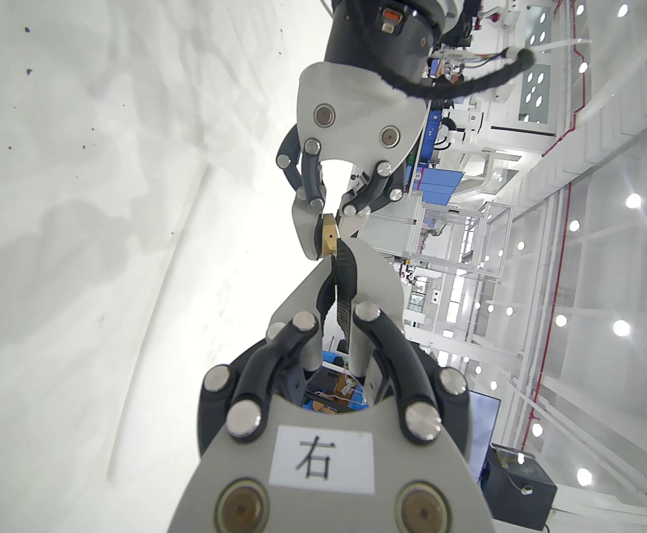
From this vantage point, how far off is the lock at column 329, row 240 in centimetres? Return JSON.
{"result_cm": 14.6}
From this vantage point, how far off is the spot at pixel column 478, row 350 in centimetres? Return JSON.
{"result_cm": 596.6}
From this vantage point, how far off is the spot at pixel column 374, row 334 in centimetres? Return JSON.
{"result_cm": 8.4}
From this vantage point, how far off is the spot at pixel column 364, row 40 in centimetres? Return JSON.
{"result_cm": 10.4}
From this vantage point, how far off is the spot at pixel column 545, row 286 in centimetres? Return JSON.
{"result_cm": 556.8}
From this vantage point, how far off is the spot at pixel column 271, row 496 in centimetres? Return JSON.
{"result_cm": 5.0}
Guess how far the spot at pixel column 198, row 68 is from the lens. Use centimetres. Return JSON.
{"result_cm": 18.4}
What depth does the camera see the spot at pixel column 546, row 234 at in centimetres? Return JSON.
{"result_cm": 566.3}
